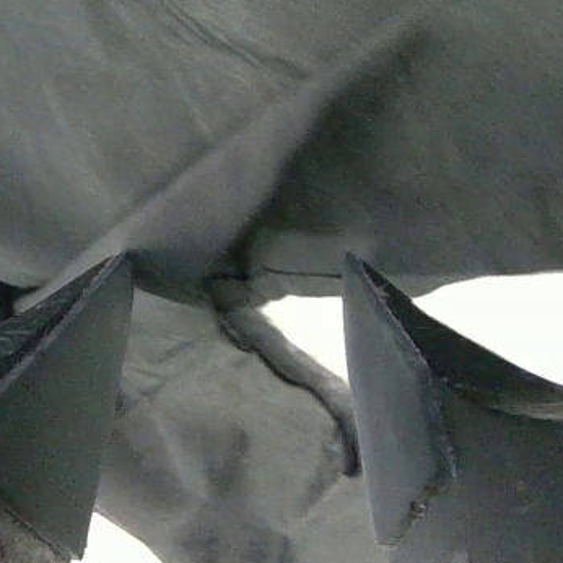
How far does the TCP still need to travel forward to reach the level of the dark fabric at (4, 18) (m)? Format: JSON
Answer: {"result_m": 0.066}
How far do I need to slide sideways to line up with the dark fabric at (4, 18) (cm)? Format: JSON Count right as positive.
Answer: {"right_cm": -6.4}
